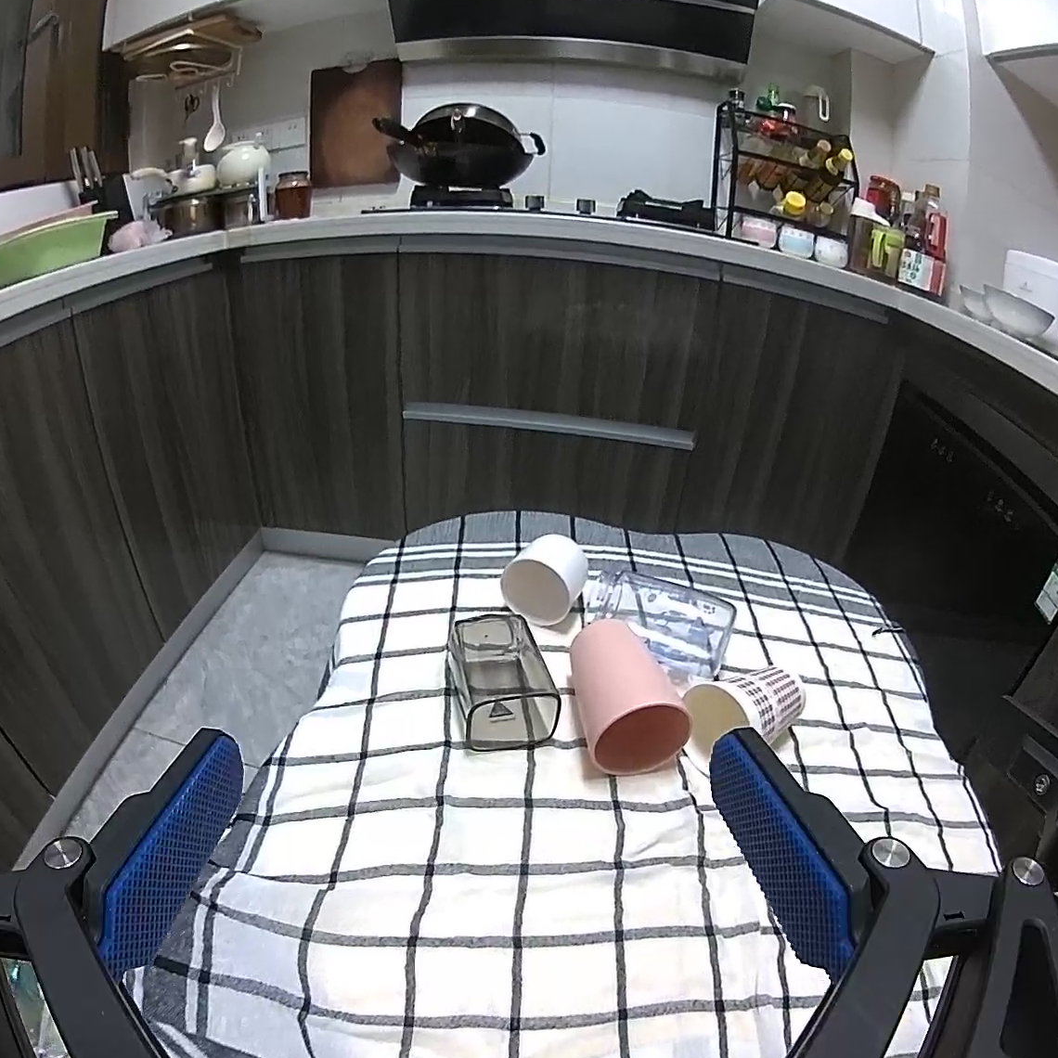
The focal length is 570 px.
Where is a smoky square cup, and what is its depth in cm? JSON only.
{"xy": [501, 684], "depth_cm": 43.1}
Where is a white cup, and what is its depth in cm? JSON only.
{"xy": [545, 577], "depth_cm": 49.5}
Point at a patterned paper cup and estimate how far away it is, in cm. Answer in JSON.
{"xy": [752, 703], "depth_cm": 35.8}
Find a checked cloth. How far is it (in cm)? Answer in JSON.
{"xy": [483, 870], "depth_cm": 32.5}
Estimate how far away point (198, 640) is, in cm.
117.9
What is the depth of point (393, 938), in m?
0.283
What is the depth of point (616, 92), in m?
1.078
